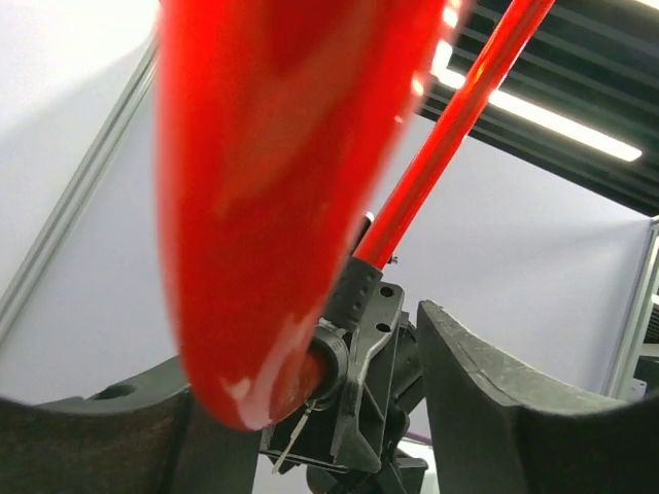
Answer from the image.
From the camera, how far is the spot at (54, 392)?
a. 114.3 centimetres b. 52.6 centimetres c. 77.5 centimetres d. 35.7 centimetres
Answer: c
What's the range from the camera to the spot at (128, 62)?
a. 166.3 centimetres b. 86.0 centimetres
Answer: b
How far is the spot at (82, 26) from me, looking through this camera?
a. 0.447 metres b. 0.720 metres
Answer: b
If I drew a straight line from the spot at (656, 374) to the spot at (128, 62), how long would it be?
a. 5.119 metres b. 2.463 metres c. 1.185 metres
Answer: c
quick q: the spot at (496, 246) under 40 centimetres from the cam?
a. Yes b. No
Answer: b
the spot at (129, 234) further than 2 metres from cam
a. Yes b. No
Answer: b
